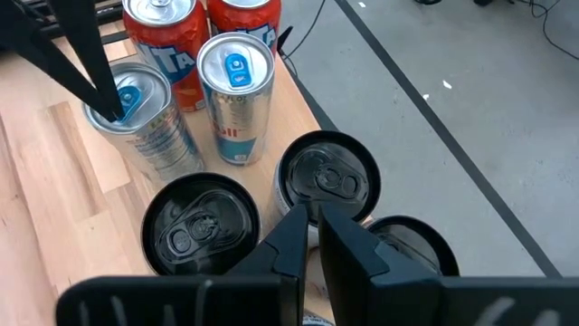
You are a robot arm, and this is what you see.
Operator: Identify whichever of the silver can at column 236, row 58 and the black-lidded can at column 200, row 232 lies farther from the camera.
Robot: It's the silver can.
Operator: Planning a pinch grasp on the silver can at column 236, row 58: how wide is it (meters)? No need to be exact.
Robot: Just about 0.05m.
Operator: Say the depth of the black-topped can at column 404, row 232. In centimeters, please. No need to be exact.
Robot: Somewhere near 15cm.
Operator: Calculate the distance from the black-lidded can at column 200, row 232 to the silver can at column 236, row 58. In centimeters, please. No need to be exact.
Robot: Best guess: 12cm.
